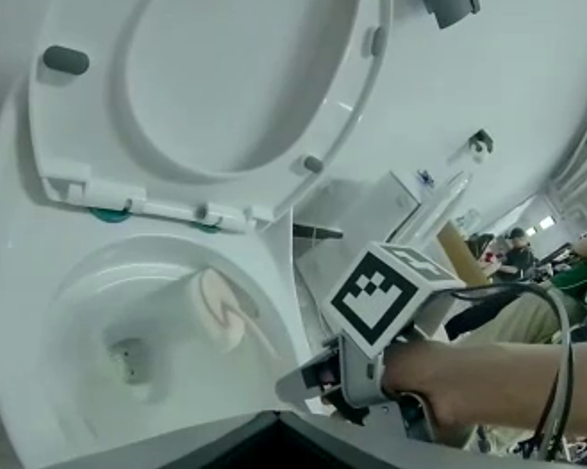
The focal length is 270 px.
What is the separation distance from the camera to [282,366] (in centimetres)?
36.7

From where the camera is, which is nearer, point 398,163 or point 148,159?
point 148,159

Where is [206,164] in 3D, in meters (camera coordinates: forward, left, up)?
(0.321, 0.105, 0.087)

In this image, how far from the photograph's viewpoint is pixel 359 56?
1.054 feet

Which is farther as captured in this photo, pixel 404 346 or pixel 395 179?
pixel 395 179

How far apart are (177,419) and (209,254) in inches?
10.35

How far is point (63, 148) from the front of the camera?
0.673ft

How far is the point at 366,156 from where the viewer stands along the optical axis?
3.712 ft

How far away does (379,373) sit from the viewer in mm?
173

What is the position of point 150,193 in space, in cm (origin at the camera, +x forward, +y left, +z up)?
(30.0, 16.9, 5.3)

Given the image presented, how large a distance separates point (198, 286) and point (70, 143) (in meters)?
0.27

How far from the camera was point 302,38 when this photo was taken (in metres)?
0.29

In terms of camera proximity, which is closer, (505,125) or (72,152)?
(72,152)

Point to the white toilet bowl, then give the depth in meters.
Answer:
(88, 353), 0.267 meters

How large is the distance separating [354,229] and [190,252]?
32.89 inches

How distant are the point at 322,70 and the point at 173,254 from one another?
1.015ft

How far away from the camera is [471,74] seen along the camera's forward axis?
95.8 cm

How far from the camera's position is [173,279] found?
37.8 centimetres
